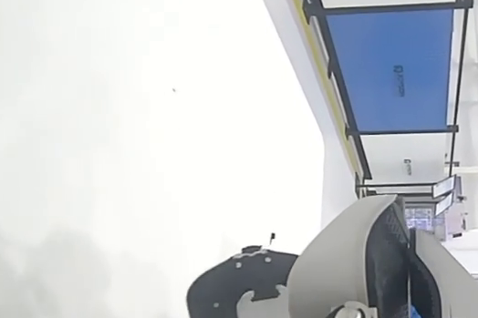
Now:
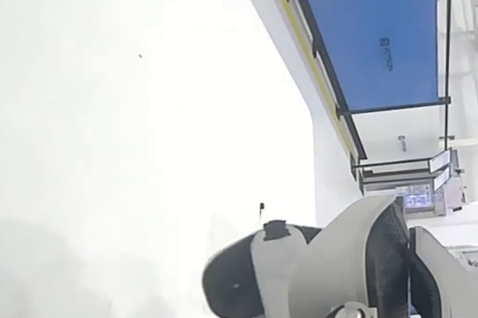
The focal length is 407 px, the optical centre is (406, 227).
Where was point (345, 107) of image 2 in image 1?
[354, 127]
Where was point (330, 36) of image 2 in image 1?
[346, 60]
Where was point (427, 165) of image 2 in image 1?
[430, 190]
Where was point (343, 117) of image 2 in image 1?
[352, 137]
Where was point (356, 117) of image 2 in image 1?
[364, 139]
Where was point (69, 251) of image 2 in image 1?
[89, 265]
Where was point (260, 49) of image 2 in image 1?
[281, 76]
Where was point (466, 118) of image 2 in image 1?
[472, 147]
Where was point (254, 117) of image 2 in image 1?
[270, 141]
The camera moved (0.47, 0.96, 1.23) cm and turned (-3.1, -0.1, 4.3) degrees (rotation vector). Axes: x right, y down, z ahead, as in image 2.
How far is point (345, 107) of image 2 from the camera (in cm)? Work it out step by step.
In image 1: (354, 127)
Lens distortion: small
Without the rotation = (354, 127) rotated by (3.1, 0.1, -4.3) degrees = (346, 108)
Disparity in x = 346 − 345 = 1 px, too small to triangulate
Estimated depth ≈ 355.3 cm
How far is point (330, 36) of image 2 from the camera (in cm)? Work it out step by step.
In image 1: (346, 60)
Lens distortion: small
Without the rotation = (346, 60) rotated by (3.1, 0.1, -4.3) degrees = (332, 39)
Disparity in y = 39 − 36 = 3 px, too small to triangulate
Estimated depth ≈ 289.0 cm
